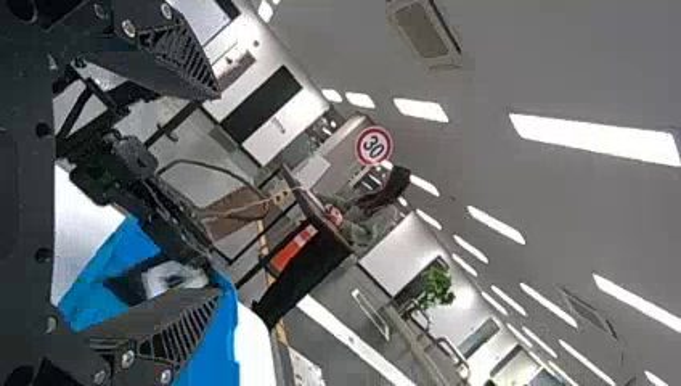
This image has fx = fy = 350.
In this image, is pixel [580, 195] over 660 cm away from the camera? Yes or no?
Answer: no
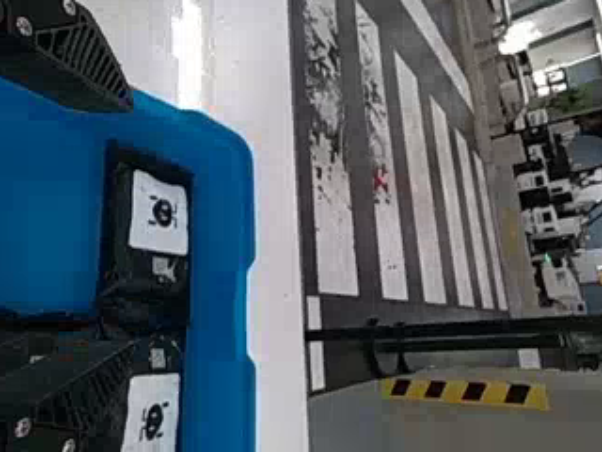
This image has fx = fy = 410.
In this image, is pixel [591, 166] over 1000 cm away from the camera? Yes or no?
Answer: no
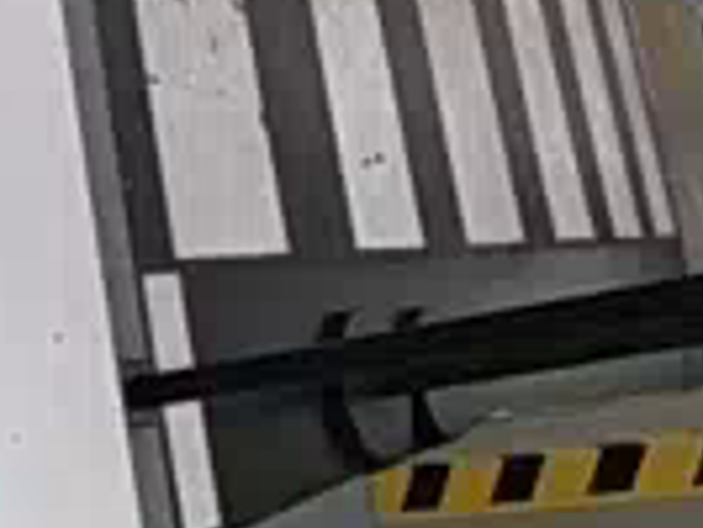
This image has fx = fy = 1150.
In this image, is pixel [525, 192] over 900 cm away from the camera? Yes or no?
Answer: no
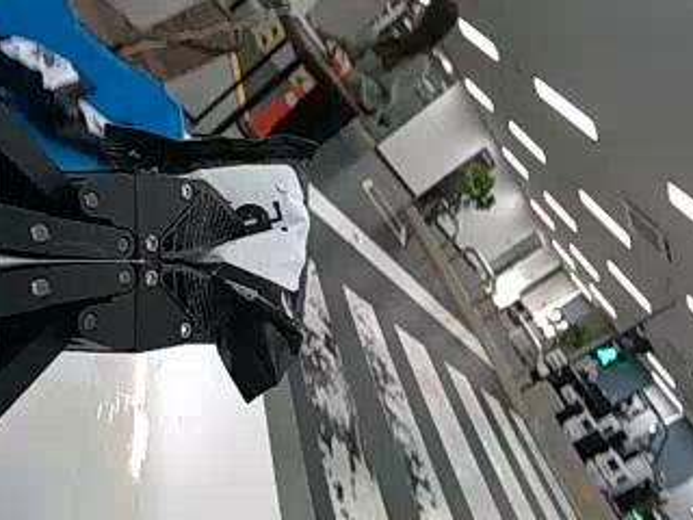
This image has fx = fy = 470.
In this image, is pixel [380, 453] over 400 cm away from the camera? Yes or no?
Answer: no
